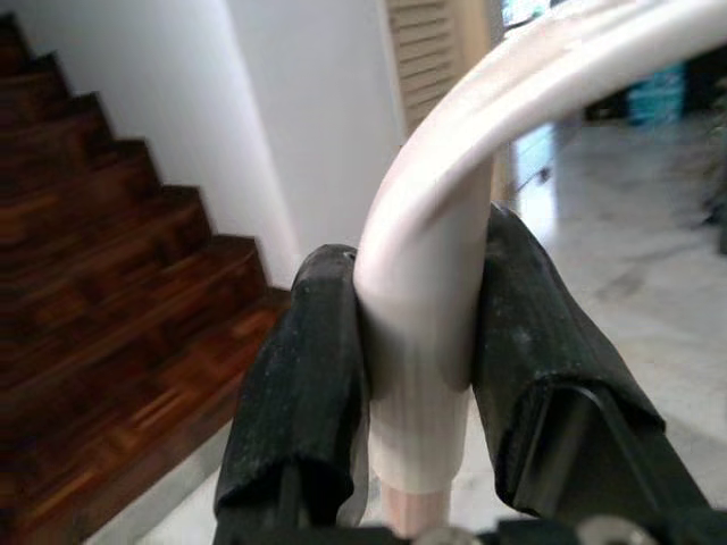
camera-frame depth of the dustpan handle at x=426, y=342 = 3 inches
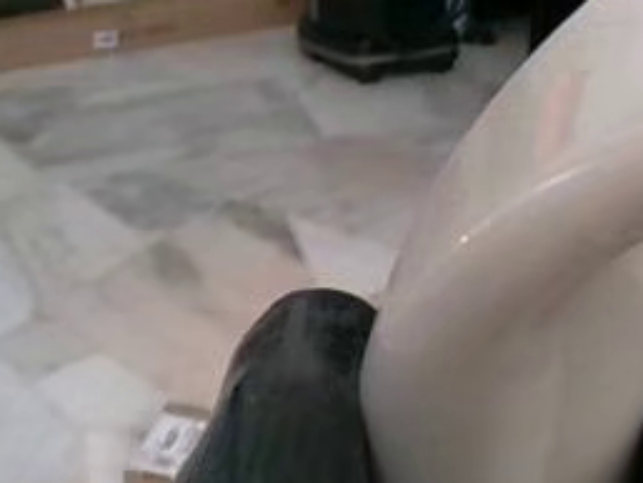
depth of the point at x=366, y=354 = 3 inches
